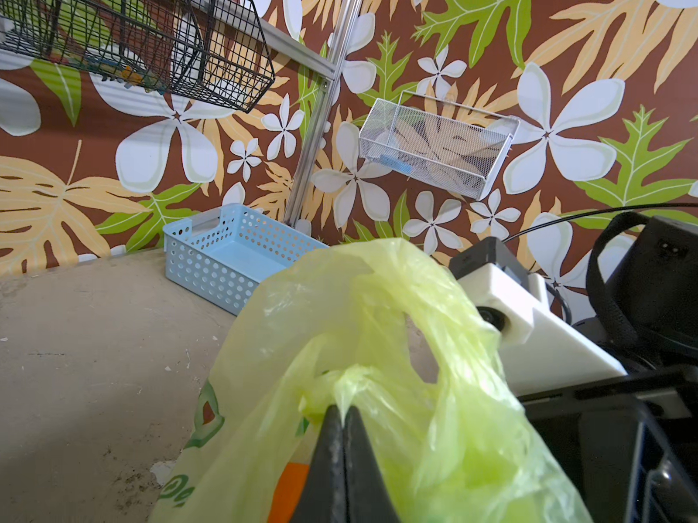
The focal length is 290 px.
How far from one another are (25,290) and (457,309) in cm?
52.3

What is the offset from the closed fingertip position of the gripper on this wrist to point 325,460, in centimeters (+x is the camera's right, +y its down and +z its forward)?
(-0.3, -0.5, -2.5)

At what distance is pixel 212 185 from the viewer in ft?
2.012

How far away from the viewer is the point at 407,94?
676 millimetres

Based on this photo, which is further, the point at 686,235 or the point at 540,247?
the point at 540,247

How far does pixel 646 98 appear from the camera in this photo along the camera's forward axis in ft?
1.620

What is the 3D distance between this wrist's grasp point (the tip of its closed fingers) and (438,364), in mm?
37

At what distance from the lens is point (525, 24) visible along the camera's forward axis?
54.8 cm

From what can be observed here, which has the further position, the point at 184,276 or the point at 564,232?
the point at 564,232

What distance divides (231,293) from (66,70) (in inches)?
12.94

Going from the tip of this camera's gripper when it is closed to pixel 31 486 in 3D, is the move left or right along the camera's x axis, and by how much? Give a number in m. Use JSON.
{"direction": "left", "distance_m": 0.252}

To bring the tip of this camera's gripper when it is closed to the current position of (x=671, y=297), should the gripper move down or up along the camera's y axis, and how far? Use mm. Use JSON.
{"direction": "up", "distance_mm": 31}

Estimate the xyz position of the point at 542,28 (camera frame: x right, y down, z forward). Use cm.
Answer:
(35.1, -39.6, 53.7)

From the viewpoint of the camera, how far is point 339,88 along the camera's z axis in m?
0.756

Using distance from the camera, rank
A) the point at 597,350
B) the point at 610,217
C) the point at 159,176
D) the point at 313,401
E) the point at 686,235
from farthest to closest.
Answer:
the point at 610,217, the point at 159,176, the point at 686,235, the point at 597,350, the point at 313,401

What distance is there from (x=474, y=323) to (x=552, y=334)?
5.7cm

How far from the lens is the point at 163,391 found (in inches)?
12.92

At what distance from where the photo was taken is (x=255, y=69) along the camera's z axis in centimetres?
56.3

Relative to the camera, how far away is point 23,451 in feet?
0.797

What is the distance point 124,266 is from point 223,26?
1.308 ft

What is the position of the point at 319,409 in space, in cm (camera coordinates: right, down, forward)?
(-0.9, 4.1, 8.8)

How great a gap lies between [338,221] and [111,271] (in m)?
0.537

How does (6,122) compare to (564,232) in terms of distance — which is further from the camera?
(564,232)

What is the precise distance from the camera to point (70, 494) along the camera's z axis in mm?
234

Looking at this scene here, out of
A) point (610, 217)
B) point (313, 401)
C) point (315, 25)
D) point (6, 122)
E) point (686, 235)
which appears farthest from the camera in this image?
point (315, 25)

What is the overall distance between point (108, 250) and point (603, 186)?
0.884m

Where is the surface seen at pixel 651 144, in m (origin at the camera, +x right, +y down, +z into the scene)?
(0.505, -0.184, 0.503)
